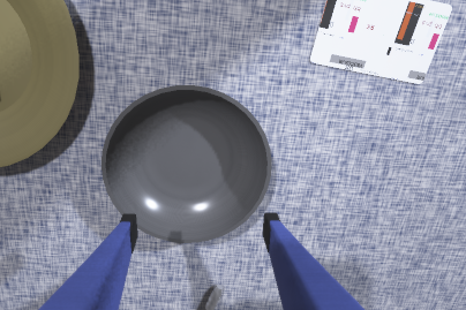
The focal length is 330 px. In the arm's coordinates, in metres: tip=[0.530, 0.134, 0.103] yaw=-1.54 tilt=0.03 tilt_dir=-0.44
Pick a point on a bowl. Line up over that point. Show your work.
Bowl: pixel (186, 164)
Spot straight below the gripper: (198, 166)
Error right in the image ~ -0.009 m
Error up in the image ~ 0.002 m
Image right, in the arm's axes = (cos(yaw), sin(yaw)) = (cos(-1.54), sin(-1.54)) = (0.031, -1.000)
Image up, in the arm's axes = (-sin(yaw), cos(yaw)) = (1.000, 0.031)
Move = error right * image right + error up * image up = -0.009 * (0.031, -1.000) + 0.002 * (1.000, 0.031) = (0.002, 0.009) m
Target = tip + move = (0.530, 0.134) + (0.002, 0.009) = (0.532, 0.143) m
Length of the move = sqrt(0.002**2 + 0.009**2) = 0.009 m
Lined up before moving (within 0.02 m)? 0.009 < 0.02, so yes
